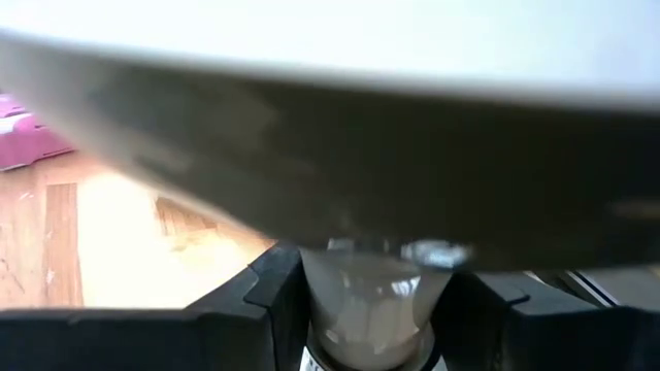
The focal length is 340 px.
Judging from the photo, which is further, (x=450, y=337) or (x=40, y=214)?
(x=40, y=214)

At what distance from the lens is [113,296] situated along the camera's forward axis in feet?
0.482

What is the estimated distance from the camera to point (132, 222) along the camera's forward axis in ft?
0.586

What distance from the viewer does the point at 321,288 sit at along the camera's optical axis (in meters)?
0.070

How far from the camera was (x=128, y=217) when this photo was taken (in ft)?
0.589

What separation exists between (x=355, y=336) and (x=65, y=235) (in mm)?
161

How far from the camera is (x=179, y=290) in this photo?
158 mm

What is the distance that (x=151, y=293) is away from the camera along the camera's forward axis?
0.501 feet

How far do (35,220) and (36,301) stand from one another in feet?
0.155

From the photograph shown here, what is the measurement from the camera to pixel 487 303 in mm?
64

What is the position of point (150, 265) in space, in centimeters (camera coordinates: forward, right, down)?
(16.3, -8.7, 4.0)

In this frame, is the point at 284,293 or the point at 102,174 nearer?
the point at 284,293

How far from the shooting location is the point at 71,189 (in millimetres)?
183

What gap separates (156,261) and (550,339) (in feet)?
0.550

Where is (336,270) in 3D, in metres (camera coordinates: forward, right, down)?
(0.064, 0.002, 0.017)

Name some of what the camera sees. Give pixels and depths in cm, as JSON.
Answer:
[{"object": "lightbulb", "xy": [366, 294], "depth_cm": 6.5}]

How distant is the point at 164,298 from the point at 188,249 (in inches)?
1.16
